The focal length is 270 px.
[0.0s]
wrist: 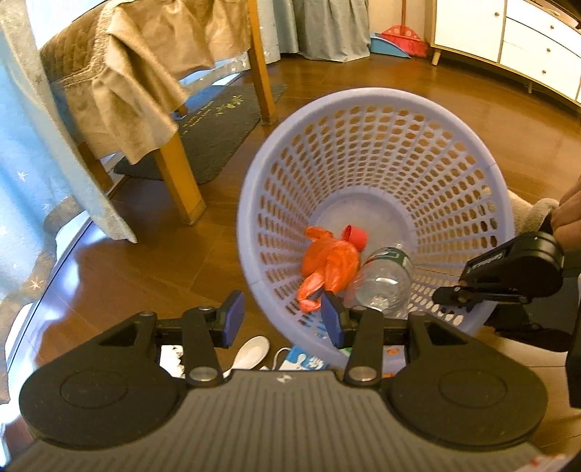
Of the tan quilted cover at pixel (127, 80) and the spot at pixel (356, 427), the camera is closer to the spot at pixel (356, 427).
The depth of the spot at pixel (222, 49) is 380 mm.
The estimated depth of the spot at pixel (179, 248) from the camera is 476 mm.
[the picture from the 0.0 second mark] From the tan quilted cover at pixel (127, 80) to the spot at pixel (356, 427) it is 314 mm.
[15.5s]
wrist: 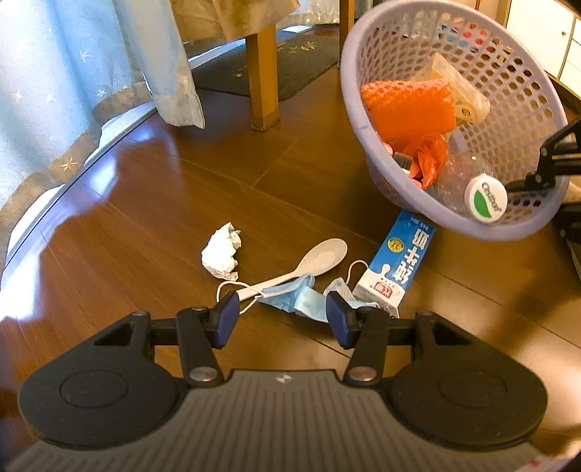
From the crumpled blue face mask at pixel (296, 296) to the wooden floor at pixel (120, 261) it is 256 mm.
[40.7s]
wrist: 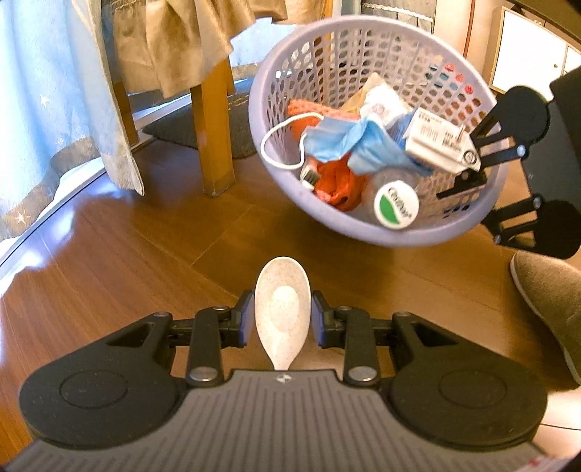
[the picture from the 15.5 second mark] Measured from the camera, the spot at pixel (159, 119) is 532 mm away.
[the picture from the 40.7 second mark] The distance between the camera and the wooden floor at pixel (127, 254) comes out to 348 mm.
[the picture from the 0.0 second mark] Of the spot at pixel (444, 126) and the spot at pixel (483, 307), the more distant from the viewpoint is the spot at pixel (444, 126).
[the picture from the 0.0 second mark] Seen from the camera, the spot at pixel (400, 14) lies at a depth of 1045 mm.
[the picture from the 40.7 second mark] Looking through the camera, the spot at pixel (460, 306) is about 292 mm away.
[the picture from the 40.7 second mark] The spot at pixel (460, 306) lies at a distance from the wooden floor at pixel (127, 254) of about 468 mm.
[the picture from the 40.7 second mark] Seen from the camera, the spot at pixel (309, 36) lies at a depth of 218 mm.
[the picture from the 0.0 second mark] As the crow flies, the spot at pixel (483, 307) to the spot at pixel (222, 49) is 509 mm.
